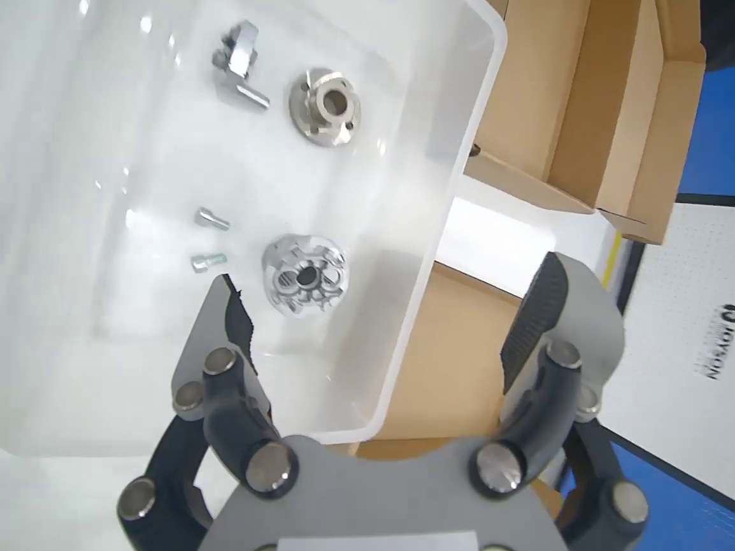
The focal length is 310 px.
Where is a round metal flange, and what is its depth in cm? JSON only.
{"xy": [323, 104], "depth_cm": 22.9}
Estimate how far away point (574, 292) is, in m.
0.09
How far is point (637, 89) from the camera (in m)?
0.40
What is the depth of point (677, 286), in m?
1.55
